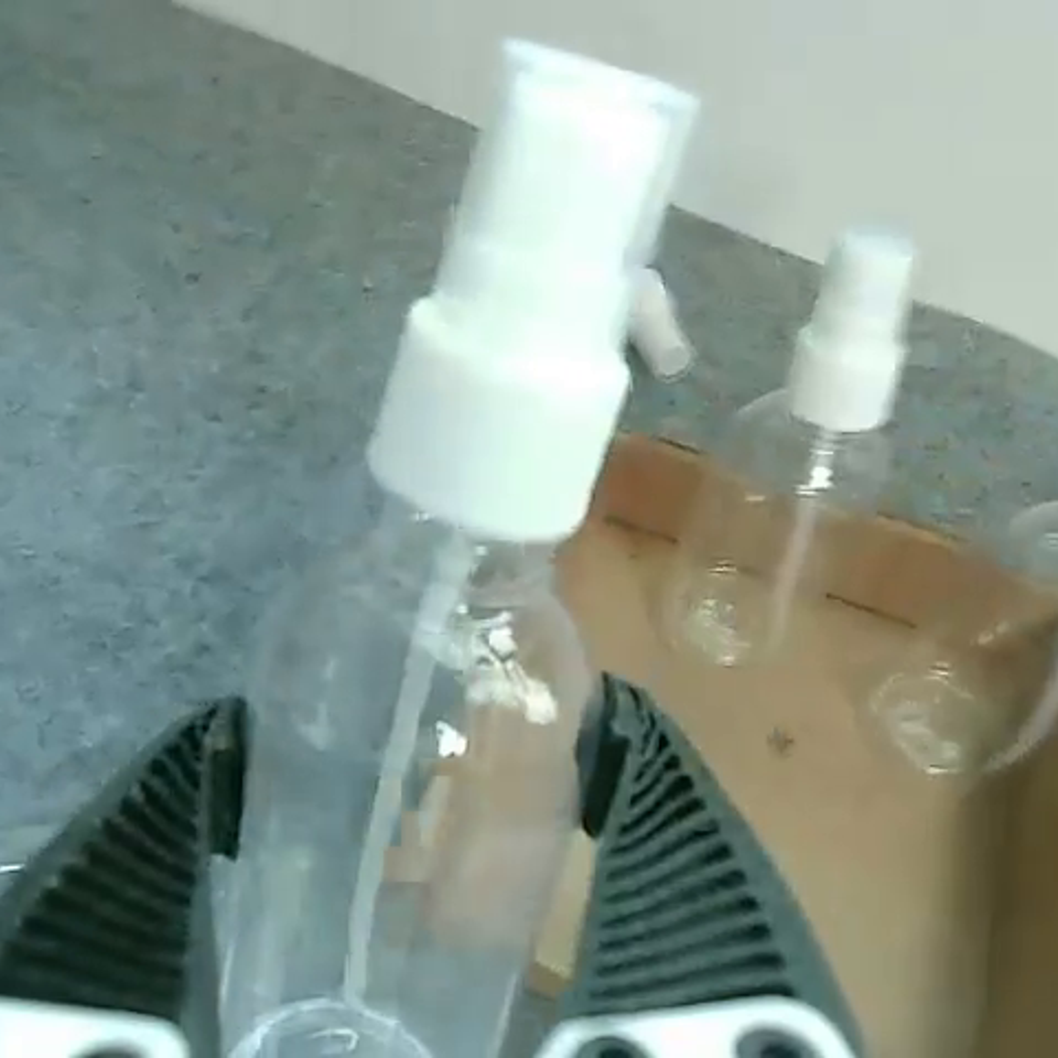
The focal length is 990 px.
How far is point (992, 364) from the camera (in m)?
0.382
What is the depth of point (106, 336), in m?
0.383
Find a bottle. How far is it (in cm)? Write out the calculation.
Pixel: (799, 463)
Endpoints: (741, 411), (878, 494)
Span in the image = sqrt((878 - 741)^2 + (494 - 411)^2) = 160 px
Physical span: about 3.9 cm
Distance = focal length * physical span / span in the image = 990 * 3.9 / 160 = 24.1 cm
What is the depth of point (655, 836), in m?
0.099
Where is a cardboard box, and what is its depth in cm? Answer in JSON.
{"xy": [959, 902], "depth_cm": 26.7}
